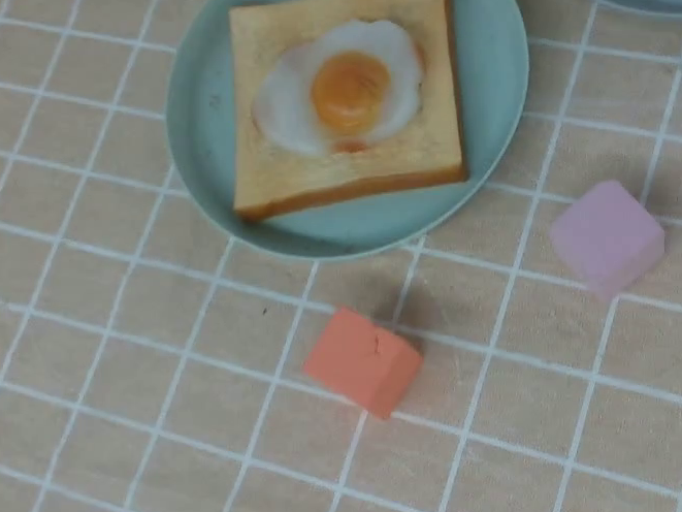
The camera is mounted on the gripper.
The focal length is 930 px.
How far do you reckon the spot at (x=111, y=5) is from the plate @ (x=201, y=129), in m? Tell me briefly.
Measured point to point, the spot at (x=111, y=5) and the plate @ (x=201, y=129) are 0.110 meters apart.
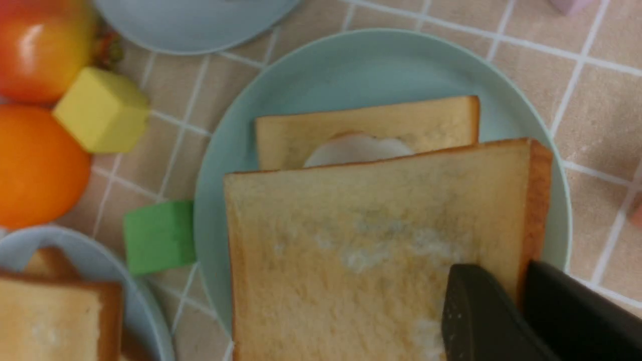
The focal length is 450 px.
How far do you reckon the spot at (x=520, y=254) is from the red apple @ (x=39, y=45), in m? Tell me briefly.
Measured point to point, the spot at (x=520, y=254) and the red apple @ (x=39, y=45) are 0.273 meters apart.
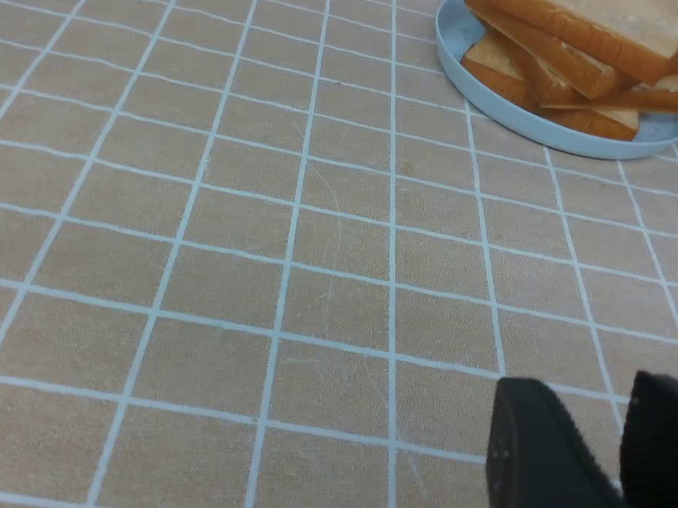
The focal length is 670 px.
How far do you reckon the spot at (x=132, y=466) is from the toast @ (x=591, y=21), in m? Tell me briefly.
Measured point to point, the spot at (x=132, y=466) and the toast @ (x=591, y=21) are 0.338 meters apart.
